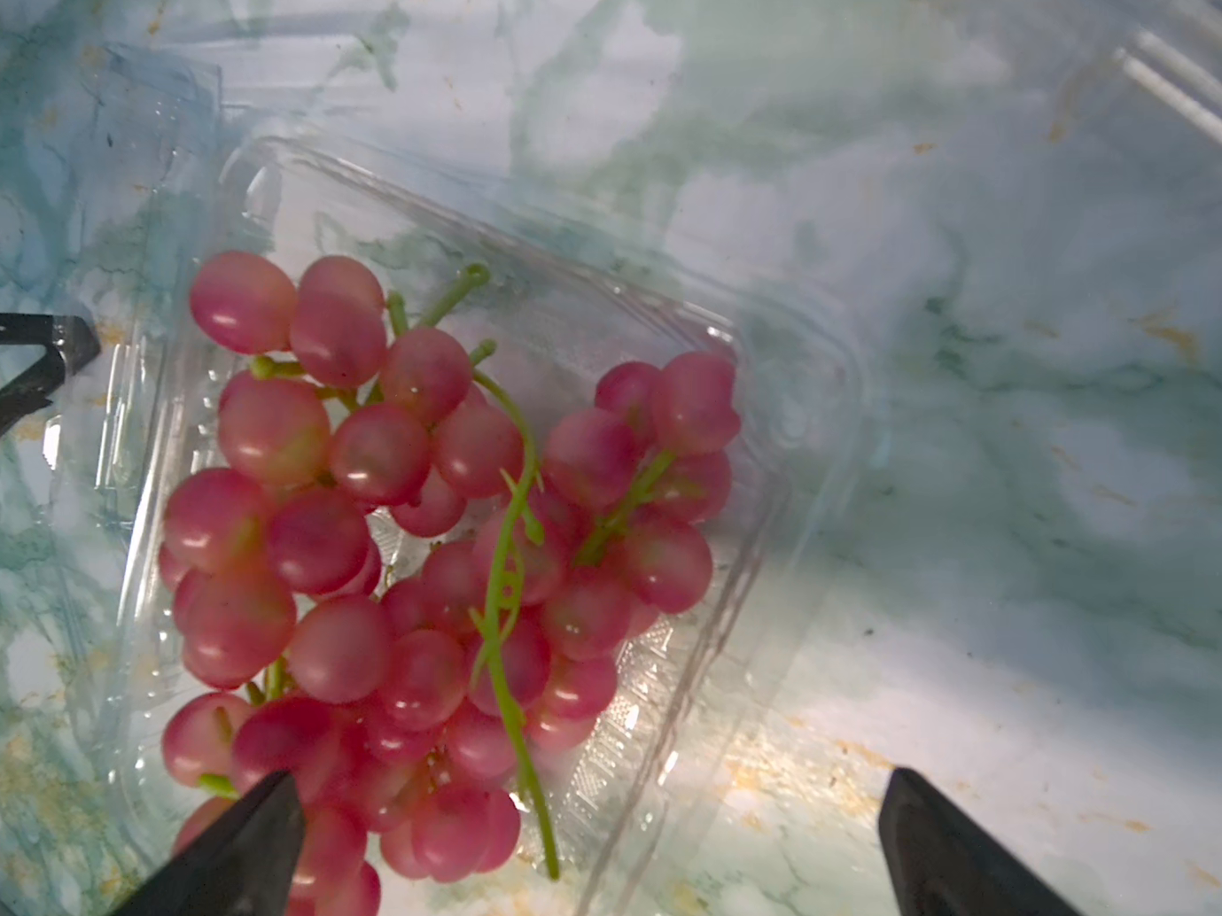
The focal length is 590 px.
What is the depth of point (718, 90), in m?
0.132
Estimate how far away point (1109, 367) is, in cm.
10.8
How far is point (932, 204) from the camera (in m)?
0.117
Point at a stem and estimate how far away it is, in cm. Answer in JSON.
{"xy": [609, 526], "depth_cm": 12.0}
